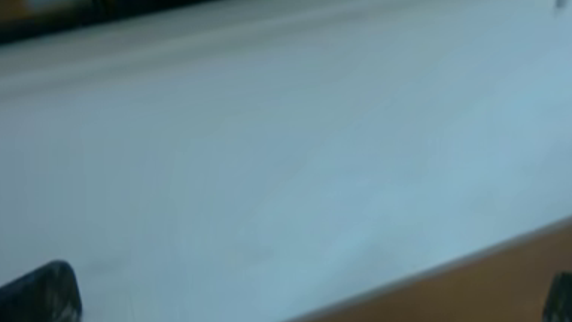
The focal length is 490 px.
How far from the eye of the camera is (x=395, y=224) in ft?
1.934

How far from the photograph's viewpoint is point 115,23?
0.444 metres

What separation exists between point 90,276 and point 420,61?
399 millimetres

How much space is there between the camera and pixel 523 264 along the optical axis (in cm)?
62.3

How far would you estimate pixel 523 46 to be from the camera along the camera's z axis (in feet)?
1.663

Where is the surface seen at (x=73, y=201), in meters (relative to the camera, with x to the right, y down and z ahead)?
(-0.194, 0.036, 0.462)

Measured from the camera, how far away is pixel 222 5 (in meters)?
0.447

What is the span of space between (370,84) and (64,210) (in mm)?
313

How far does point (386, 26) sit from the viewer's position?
0.451 metres

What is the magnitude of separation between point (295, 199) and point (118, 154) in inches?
7.34

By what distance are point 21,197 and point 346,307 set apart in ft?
1.266

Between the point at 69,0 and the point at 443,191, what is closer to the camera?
the point at 69,0

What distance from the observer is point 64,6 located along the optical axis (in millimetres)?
448

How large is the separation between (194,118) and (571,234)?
53.8 centimetres

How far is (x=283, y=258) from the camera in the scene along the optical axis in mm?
569

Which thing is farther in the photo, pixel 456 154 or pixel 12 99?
pixel 456 154

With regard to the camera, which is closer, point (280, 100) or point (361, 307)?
point (280, 100)

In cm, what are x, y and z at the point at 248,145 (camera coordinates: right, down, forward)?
(-3.6, -1.6, 47.9)

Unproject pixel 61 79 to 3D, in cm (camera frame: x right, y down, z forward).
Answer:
(-18.2, -6.7, 40.3)

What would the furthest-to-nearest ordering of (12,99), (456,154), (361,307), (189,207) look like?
(361,307) → (456,154) → (189,207) → (12,99)

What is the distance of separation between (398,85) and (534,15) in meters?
0.169

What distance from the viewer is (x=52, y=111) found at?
41.4 cm

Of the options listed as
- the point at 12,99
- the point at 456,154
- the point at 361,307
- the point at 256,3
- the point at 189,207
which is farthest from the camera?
the point at 361,307
